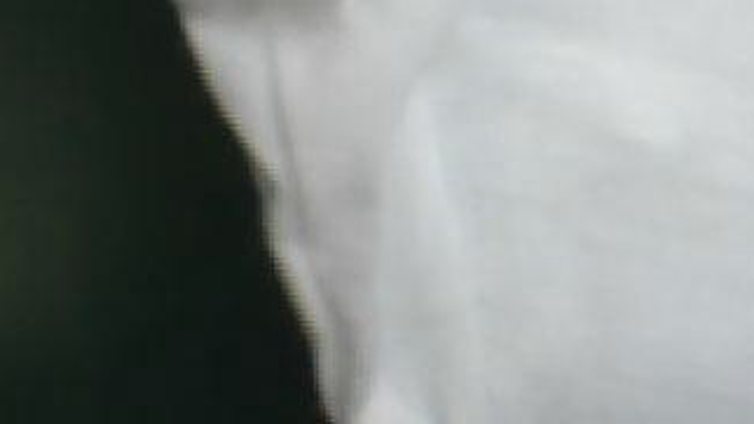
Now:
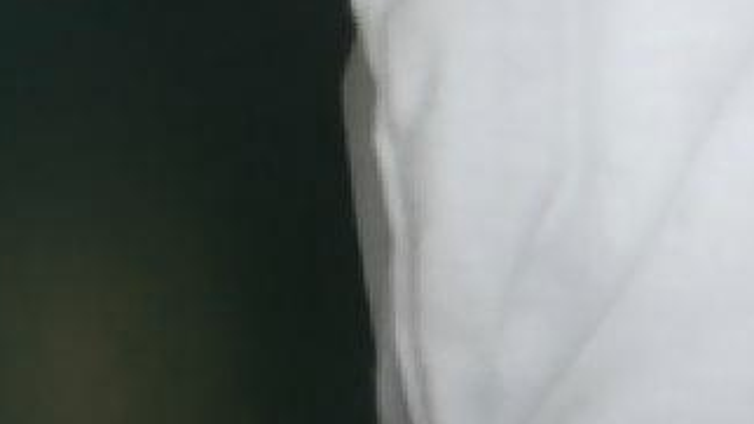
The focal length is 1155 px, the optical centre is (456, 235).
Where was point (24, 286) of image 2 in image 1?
out of view
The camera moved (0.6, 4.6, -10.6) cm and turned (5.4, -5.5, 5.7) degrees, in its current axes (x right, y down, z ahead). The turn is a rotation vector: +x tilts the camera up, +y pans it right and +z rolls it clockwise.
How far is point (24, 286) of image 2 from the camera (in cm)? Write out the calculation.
In image 1: out of view, so can't triangulate
Estimated depth: about 22.8 cm
